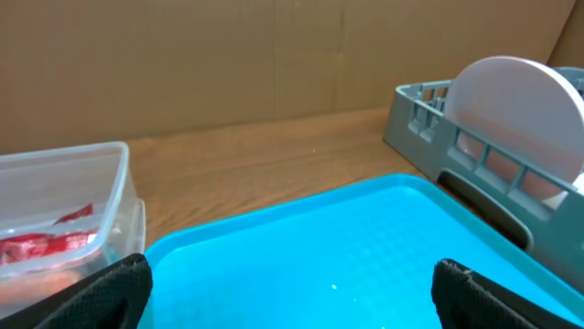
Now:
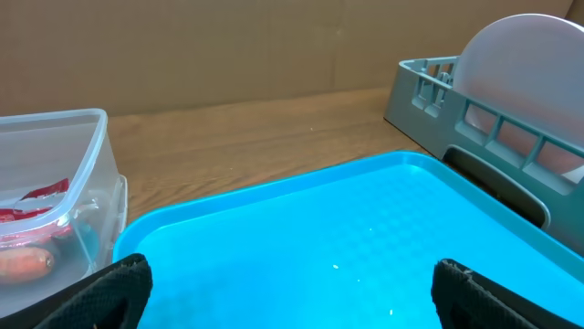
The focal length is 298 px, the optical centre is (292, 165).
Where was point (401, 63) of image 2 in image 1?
[397, 88]
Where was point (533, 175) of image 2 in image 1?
[517, 201]
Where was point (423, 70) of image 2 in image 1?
[419, 95]
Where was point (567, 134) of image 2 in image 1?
[545, 165]
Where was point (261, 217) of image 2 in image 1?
[267, 239]
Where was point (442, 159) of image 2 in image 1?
[436, 181]
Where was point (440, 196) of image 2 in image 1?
[433, 218]
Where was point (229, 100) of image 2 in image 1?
[236, 122]
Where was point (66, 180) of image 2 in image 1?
[90, 205]
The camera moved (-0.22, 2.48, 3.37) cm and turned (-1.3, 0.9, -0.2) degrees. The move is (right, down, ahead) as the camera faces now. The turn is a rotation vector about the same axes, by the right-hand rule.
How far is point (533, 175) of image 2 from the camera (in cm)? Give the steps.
In image 1: (517, 201)
Lens distortion: small
With the camera's turn undone = (517, 201) rotated by (1.3, -0.9, 0.2) degrees = (509, 195)
Shift in x = 509 - 533 = -24 px
Pixels from centre = 509 - 292 = 217 px
Depth = (focal length · move right - pixels from centre · move ahead) / shift = (298 · (-0.22) - 217 · 3.37) / (-24) = (-65.56 - 731.29) / (-24) = -796.85 / (-24) = 33.2 cm
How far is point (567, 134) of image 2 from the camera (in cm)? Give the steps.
In image 1: (545, 165)
Lens distortion: small
With the camera's turn undone = (545, 165) rotated by (1.3, -0.9, 0.2) degrees = (537, 159)
Shift in x = 537 - 567 = -30 px
Pixels from centre = 537 - 292 = 245 px
Depth = (focal length · move right - pixels from centre · move ahead) / shift = (298 · (-0.22) - 245 · 3.37) / (-30) = (-65.56 - 825.65) / (-30) = -891.21 / (-30) = 29.7 cm
